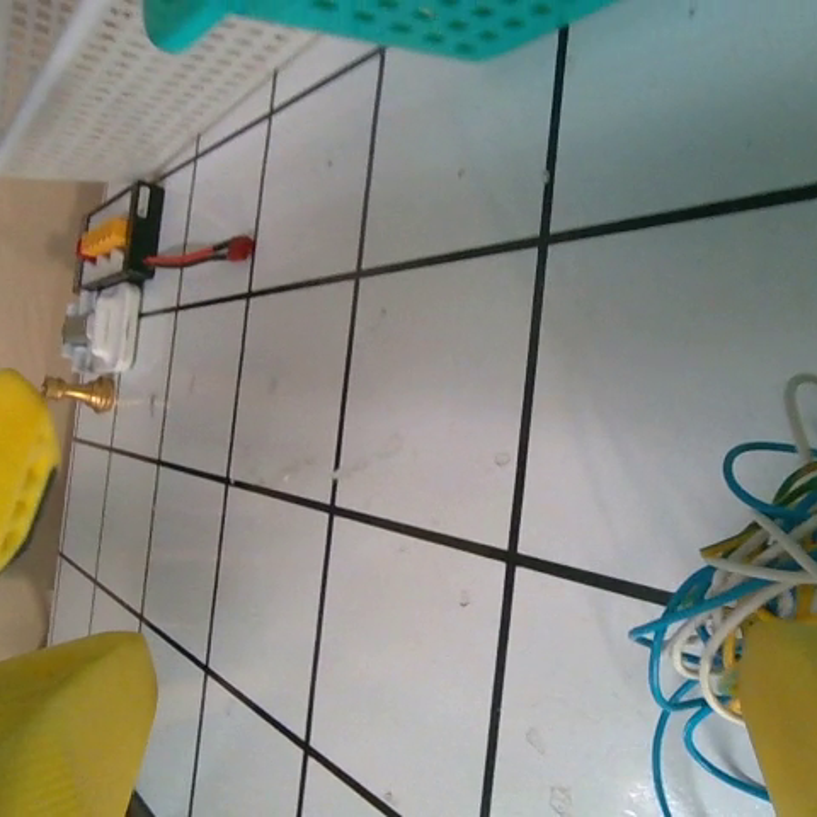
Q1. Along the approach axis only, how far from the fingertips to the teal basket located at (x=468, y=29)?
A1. Around 6.6 inches to go.

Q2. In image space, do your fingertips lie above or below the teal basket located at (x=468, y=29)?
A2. The fingertips appear below the teal basket located at (x=468, y=29) in the image.

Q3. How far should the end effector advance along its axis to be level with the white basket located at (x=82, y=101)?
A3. Around 12.1 inches to go.

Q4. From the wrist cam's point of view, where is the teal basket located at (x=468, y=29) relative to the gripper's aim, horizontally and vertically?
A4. Slide 0.4 inches to the right and 3.4 inches up.

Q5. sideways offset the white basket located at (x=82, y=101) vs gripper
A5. Something like 7.1 inches to the left.

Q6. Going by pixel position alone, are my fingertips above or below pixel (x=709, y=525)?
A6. The fingertips appear below pixel (x=709, y=525) in the image.

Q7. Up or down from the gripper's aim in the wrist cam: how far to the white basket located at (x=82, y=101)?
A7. Should be 2.5 inches up.

